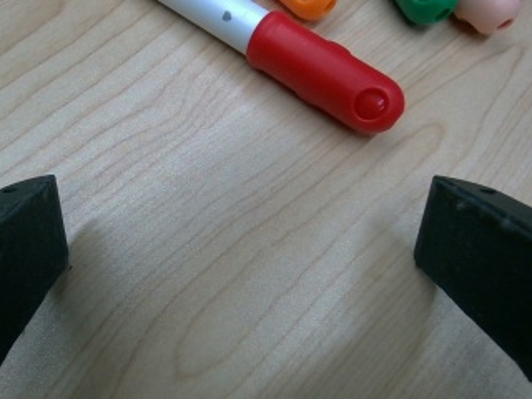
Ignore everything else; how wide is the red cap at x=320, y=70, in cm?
I'd estimate 1.7 cm.
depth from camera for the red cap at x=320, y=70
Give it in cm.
Approximately 10.0 cm.
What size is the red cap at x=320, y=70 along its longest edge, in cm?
Roughly 4.6 cm at its longest.
